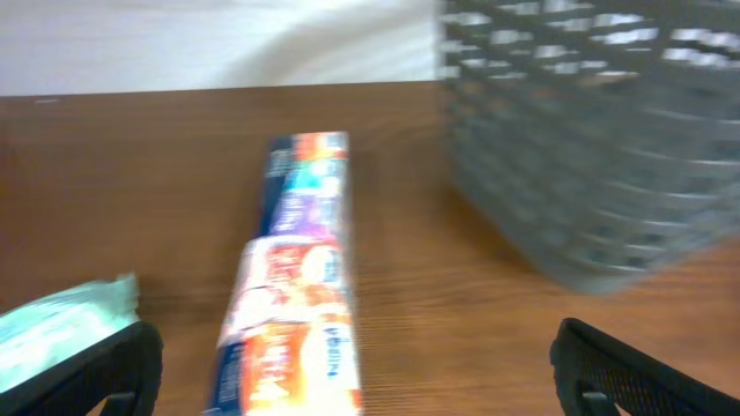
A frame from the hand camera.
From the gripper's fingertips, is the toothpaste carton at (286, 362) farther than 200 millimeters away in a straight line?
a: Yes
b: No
b
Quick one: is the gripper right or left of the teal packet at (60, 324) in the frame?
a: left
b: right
b
